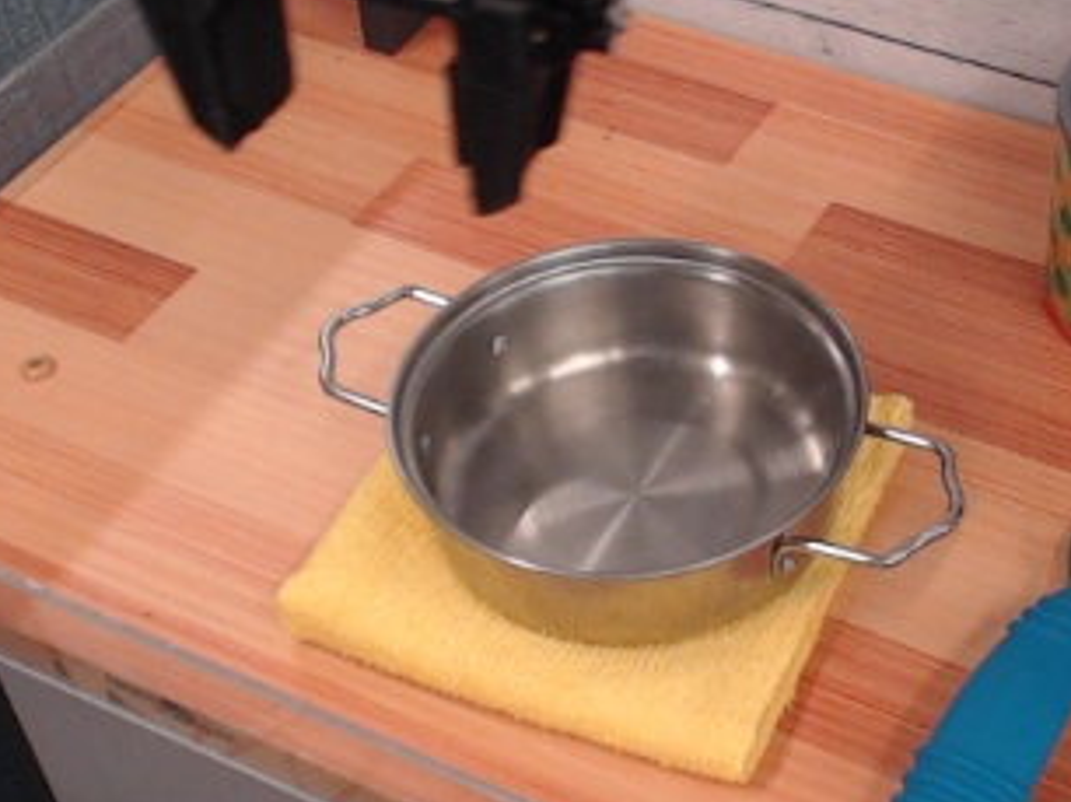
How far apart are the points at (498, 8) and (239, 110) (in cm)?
7.5
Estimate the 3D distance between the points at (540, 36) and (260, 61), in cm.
7.5
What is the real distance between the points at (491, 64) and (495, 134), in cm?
1.6
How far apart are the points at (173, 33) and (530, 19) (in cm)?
7.3
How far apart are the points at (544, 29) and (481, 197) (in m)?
0.040
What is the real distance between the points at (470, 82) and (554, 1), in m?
0.021
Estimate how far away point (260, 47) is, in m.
0.415
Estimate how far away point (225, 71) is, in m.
0.403
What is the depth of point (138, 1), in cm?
38.8
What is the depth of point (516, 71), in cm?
37.3
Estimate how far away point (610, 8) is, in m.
0.373
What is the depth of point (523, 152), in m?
0.389
